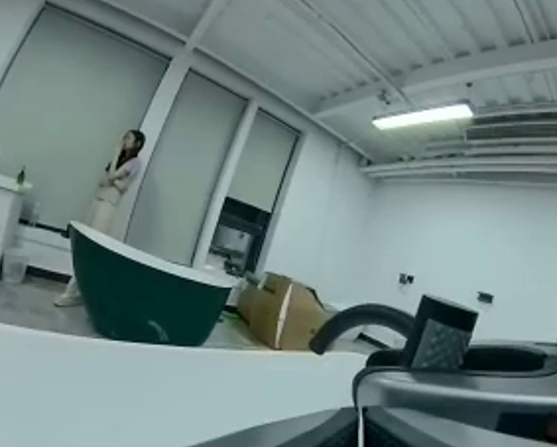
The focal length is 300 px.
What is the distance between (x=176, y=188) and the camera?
359.7 centimetres

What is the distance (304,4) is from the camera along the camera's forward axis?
82.81 inches

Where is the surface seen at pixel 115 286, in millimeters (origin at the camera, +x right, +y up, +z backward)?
(-1106, -391, -1944)

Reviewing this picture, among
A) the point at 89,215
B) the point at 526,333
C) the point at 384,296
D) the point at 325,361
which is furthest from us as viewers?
the point at 384,296

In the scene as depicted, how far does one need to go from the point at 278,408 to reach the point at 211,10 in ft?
10.531

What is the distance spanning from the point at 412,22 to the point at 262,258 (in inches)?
127.96

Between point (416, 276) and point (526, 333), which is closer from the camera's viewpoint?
point (526, 333)

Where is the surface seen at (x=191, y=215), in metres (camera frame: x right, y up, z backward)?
(-1.055, 0.104, -3.718)

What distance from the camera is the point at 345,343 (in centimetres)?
359.1

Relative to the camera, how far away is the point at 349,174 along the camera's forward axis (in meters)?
4.660

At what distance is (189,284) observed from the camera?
218.4cm

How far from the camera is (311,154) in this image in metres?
4.346

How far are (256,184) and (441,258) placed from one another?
2670 mm

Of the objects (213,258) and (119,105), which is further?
(213,258)

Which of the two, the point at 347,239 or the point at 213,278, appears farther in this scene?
the point at 347,239

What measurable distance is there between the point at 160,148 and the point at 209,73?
1.064 m

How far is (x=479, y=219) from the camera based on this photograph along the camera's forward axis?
308.4 cm

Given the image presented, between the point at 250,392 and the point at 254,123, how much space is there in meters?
3.788

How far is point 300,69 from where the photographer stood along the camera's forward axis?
11.083 ft

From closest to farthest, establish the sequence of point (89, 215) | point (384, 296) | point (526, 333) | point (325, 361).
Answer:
1. point (325, 361)
2. point (526, 333)
3. point (89, 215)
4. point (384, 296)

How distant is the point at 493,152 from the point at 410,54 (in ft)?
4.659

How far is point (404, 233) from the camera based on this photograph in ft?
13.102

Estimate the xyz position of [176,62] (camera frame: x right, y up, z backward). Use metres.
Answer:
(-1.237, 1.857, -3.357)
